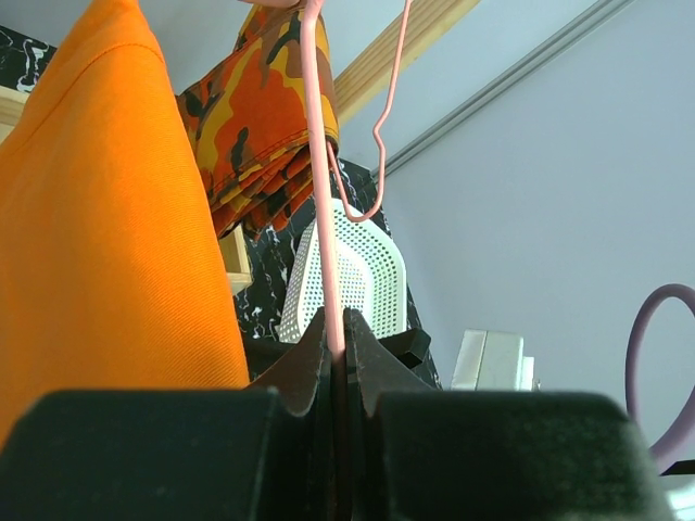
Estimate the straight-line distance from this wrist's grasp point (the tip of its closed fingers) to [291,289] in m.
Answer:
0.555

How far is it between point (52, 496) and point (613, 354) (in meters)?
0.898

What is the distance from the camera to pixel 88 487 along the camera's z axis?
0.096 feet

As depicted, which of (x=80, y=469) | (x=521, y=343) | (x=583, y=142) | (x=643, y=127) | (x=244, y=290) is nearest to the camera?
(x=80, y=469)

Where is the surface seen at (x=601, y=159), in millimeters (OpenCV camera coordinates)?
(486, -204, 809)

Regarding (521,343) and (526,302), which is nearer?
(521,343)

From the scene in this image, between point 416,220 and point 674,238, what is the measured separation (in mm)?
529

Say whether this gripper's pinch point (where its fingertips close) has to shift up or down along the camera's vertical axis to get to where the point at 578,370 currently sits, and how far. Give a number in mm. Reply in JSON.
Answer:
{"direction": "down", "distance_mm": 182}

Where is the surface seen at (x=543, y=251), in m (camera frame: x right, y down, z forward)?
(0.397, -0.027, 0.860)

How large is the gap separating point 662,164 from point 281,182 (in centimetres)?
70.6

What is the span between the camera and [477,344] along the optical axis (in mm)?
162

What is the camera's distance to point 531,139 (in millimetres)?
902

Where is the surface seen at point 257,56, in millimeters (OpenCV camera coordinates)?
(-99, -225, 456)

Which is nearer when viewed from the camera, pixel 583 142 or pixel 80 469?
pixel 80 469

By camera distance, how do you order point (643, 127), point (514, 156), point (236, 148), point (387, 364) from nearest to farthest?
point (387, 364), point (236, 148), point (643, 127), point (514, 156)

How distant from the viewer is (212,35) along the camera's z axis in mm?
674

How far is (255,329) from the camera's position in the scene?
0.660 m

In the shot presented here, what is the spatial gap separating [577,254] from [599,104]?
298mm

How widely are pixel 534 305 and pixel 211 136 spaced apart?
2.283ft

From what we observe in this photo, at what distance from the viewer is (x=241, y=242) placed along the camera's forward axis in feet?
2.118

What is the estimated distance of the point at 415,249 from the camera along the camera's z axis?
106.3cm

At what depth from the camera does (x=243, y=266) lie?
0.628 meters

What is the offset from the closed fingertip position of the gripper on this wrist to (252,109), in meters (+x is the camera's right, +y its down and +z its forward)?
(-0.097, -0.178, 0.282)

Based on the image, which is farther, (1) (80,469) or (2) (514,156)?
(2) (514,156)

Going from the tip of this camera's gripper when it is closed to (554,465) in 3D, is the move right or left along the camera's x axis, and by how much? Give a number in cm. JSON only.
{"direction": "right", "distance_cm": 1.7}

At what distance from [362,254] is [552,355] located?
43.0cm

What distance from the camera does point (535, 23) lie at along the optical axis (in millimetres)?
831
